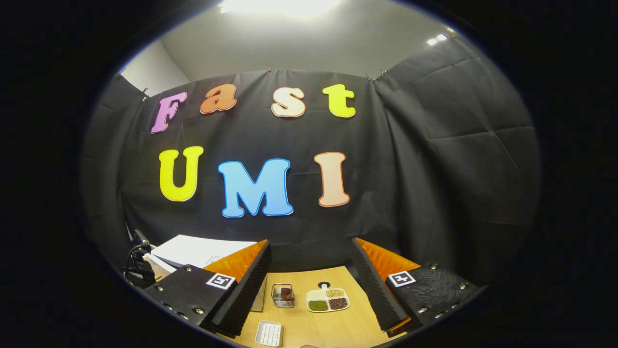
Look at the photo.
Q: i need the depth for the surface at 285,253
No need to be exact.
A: 0.65 m
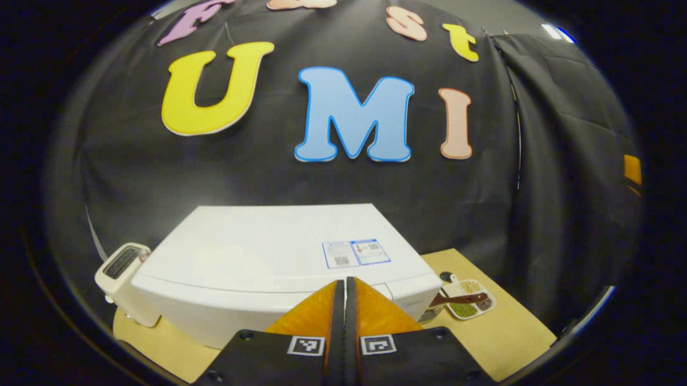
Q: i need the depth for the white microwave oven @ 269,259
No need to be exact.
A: 0.25 m
